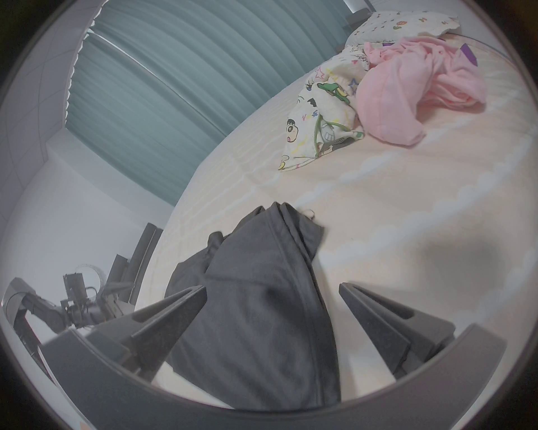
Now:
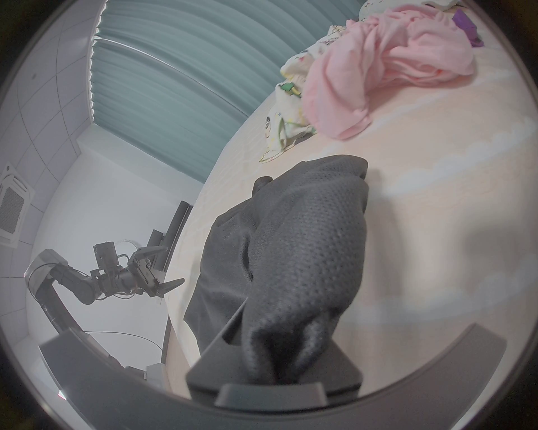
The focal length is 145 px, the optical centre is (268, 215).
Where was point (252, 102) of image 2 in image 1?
[231, 122]
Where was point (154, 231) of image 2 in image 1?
[117, 256]
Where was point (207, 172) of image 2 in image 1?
[178, 192]
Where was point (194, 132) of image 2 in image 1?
[168, 148]
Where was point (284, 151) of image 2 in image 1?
[317, 157]
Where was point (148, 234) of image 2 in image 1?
[112, 260]
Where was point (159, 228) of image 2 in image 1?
[123, 253]
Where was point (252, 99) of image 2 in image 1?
[232, 119]
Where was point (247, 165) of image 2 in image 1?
[249, 178]
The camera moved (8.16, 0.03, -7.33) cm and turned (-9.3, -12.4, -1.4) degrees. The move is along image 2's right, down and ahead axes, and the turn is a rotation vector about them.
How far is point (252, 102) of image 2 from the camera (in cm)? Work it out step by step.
In image 1: (231, 122)
Lens distortion: too large to triangulate
Depth by eye ≈ 125.9 cm
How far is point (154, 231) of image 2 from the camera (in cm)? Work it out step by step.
In image 1: (117, 256)
Lens distortion: too large to triangulate
Depth by eye ≈ 192.1 cm
